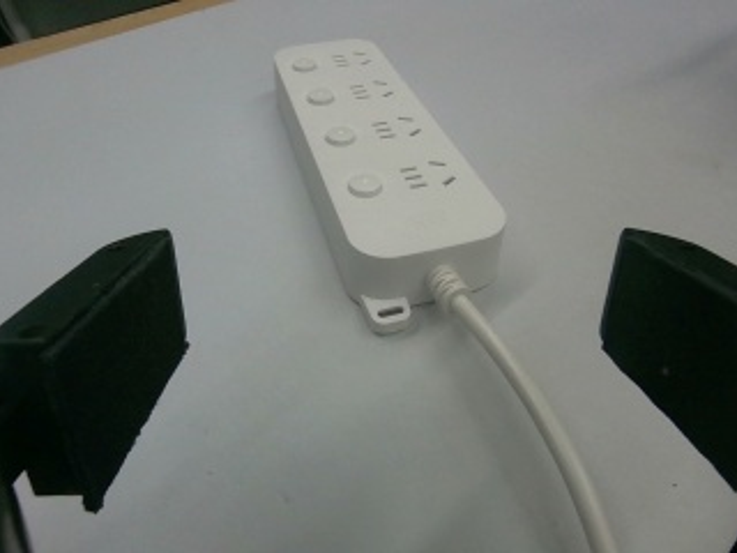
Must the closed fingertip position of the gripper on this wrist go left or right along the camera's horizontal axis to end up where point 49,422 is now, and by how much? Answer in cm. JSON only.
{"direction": "left", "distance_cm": 4.4}

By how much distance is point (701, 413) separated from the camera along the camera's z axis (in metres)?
0.077

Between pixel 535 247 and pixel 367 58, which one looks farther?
pixel 367 58

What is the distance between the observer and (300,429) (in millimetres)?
175

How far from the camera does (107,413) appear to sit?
7.3 cm

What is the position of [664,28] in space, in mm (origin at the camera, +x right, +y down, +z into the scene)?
(245, -205, 415)

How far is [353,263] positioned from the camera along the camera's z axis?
0.663ft

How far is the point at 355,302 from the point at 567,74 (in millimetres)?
258

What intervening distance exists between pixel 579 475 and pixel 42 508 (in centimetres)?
16.7

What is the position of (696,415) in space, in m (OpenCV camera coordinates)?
(0.051, 0.022, 0.078)

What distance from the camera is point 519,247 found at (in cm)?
23.8

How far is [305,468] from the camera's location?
16.6 cm

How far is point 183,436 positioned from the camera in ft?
0.570

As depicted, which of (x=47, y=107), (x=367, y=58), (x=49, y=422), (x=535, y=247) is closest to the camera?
(x=49, y=422)

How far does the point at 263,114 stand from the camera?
0.328 metres

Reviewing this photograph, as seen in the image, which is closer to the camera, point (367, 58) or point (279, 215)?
point (279, 215)

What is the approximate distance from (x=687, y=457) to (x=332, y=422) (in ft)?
0.394

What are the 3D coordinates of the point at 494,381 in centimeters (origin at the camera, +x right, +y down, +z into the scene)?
(4.7, 3.9, 18.8)

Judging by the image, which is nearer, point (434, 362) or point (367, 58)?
point (434, 362)

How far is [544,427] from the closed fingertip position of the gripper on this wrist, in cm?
8.8

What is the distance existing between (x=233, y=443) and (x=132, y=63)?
0.340 meters

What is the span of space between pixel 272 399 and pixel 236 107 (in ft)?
0.743

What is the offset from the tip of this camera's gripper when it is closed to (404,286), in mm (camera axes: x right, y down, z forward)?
(11, 9, 94)

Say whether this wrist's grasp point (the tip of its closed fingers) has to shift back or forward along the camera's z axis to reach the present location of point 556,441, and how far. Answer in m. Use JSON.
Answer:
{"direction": "forward", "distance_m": 0.045}

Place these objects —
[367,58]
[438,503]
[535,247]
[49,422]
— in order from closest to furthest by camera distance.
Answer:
1. [49,422]
2. [438,503]
3. [535,247]
4. [367,58]

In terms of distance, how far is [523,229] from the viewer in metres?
0.247

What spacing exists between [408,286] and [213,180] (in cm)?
13.9
